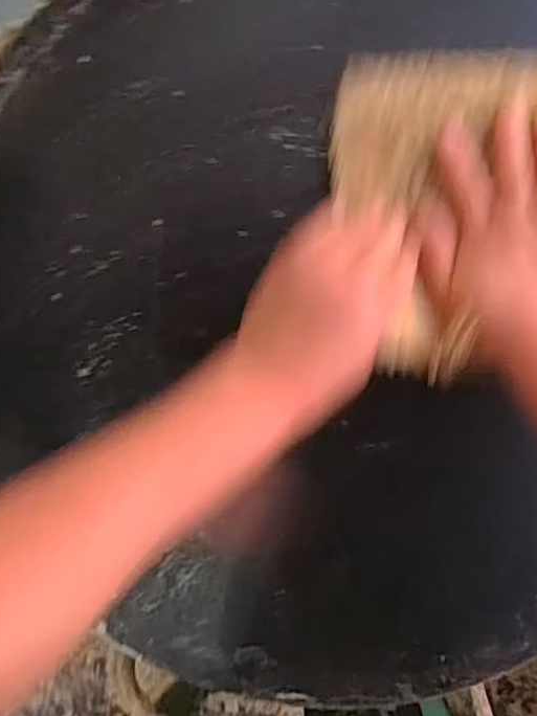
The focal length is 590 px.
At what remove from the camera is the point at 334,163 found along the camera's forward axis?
0.399 m

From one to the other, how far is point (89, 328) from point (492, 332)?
0.963ft

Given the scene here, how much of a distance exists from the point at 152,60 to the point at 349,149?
165mm

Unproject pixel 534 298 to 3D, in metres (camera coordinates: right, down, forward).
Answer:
(0.170, -0.040, 0.362)

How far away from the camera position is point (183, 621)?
19.66 inches

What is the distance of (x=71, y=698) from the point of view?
145.5 cm

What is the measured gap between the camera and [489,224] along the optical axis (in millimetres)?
372

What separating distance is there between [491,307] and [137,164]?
10.73 inches

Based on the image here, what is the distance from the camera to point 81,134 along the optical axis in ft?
1.429

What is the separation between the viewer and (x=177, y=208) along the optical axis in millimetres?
429

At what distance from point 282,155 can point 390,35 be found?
117mm

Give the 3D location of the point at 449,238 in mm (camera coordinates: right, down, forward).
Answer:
(122, -82, 377)

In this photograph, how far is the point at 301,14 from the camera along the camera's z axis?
39.5cm

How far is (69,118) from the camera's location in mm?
436

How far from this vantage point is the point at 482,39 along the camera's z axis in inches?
15.01

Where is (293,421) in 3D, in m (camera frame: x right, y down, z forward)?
(0.015, 0.032, 0.333)

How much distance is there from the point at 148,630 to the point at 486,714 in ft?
1.219

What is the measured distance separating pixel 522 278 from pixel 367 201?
115mm
